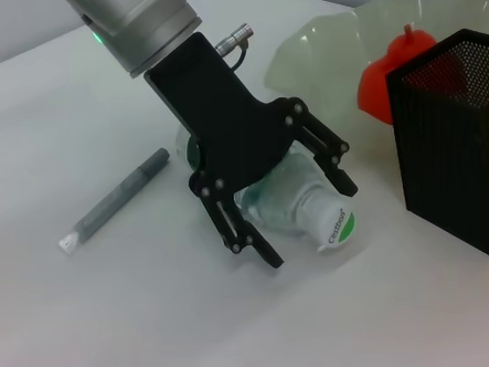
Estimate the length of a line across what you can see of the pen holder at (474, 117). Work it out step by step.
True size ≈ 13.5 cm
Edges: (474, 32), (474, 245)
Apparent size = 245 - 32 = 213 px
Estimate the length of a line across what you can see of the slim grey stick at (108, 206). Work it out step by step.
True size ≈ 12.4 cm
Edges: (63, 250), (166, 151)
Apparent size = √((166 - 63)² + (250 - 151)²) = 143 px
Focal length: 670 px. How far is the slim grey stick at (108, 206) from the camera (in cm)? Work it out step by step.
Distance from the camera = focal length × true size / apparent size = 670 × 12.4 / 143 = 58.1 cm
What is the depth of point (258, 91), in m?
0.67
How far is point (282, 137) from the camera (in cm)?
41.6
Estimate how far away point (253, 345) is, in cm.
40.1
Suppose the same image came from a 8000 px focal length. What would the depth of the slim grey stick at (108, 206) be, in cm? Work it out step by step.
Distance from the camera = focal length × true size / apparent size = 8000 × 12.4 / 143 = 693.7 cm
